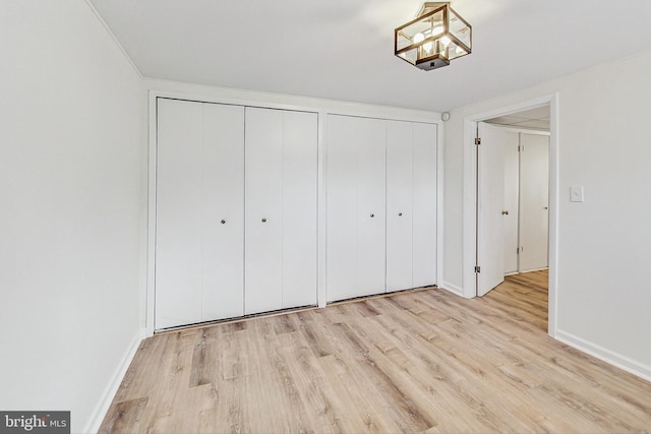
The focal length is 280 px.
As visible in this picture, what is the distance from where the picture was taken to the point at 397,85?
104 inches

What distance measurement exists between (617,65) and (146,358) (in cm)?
416

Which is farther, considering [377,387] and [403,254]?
[403,254]

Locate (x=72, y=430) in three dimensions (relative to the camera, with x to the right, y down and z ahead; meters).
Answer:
(-1.16, 0.98, 1.29)

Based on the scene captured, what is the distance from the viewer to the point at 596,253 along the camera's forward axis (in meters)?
2.21

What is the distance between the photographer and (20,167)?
962 millimetres

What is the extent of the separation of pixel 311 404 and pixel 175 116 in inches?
101

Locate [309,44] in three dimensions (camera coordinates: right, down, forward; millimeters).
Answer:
(-106, -1157, 1880)

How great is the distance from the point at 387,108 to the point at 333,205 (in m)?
1.34

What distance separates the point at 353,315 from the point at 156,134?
2.55 meters

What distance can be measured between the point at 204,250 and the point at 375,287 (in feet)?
6.52

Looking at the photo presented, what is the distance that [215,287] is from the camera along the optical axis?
8.91 feet

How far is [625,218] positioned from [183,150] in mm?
3573

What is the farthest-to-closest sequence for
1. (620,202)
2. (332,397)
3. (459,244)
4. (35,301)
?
(459,244)
(620,202)
(332,397)
(35,301)

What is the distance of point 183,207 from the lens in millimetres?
2588

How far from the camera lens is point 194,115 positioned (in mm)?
2598

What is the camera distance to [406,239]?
3543 mm

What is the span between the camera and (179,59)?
83.0 inches

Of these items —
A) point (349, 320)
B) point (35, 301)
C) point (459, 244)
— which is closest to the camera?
point (35, 301)

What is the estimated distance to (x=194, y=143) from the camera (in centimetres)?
260

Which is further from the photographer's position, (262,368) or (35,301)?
(262,368)

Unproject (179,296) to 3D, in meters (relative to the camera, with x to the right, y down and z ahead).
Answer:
(-1.36, 0.74, 2.61)

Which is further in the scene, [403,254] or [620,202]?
[403,254]
